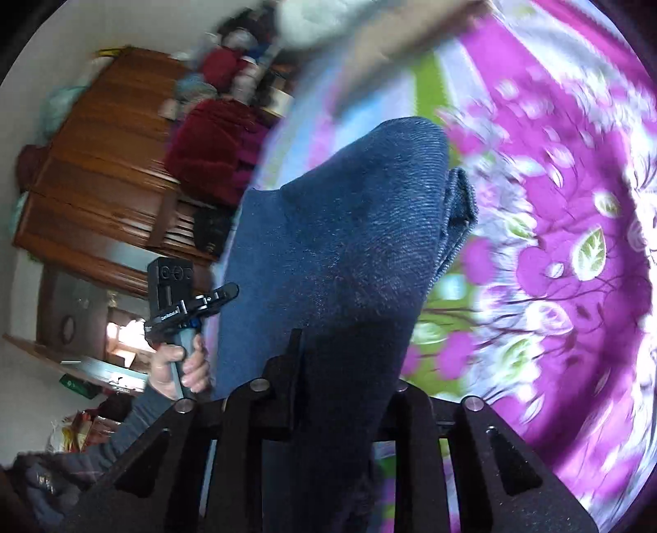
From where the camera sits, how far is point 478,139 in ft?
0.420

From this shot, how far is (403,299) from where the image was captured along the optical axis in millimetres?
85

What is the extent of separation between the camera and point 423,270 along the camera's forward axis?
0.283ft

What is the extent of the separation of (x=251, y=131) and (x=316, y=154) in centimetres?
95.9

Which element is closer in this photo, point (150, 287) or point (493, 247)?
point (493, 247)

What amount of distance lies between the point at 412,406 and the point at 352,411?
2.3 centimetres

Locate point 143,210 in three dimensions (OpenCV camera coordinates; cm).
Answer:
(-116.6, -39.7, 129.2)

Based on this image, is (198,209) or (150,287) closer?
(150,287)

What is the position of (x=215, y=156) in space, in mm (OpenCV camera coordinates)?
(-523, -551, 1042)

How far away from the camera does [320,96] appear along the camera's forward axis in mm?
502

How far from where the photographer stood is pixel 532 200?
91 millimetres

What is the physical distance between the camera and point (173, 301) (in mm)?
271

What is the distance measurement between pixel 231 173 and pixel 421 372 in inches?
47.66

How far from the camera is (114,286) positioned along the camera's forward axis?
48.97 inches

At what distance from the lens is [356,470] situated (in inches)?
3.00

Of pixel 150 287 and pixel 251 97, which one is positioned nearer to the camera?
pixel 150 287

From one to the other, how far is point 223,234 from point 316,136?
3.639 ft

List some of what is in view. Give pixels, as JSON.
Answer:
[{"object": "wooden cabinet", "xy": [95, 172]}, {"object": "bed", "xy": [575, 172]}, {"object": "pants", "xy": [349, 246]}]
